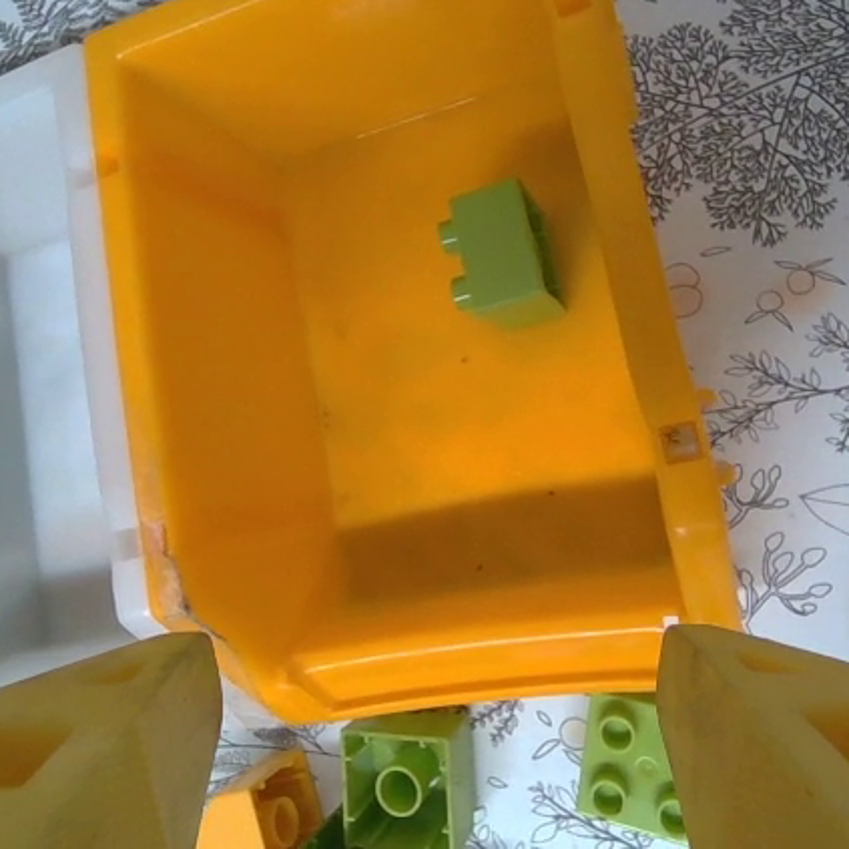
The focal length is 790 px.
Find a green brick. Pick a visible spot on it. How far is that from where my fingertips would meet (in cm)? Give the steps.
Where the fingertips would meet: pixel (439, 665), depth ~ 9.3 cm
Green brick: pixel (408, 763), depth ~ 20.9 cm
Ahead = object depth - fingertip depth = 20.9 - 9.3 = 11.6 cm
Right of the fingertips ~ -0.7 cm
Down from the fingertips ~ 7.1 cm
Straight-line distance = sqrt(ahead**2 + right**2 + down**2) = sqrt(11.6**2 + (-0.7)**2 + 7.1**2) = 13.6 cm
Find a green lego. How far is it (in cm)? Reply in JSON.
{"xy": [492, 227], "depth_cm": 19.9}
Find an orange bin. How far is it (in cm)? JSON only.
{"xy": [412, 502], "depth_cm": 23.3}
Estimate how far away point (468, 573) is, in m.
0.225
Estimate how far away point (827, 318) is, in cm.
20.3
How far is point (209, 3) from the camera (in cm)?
17.9
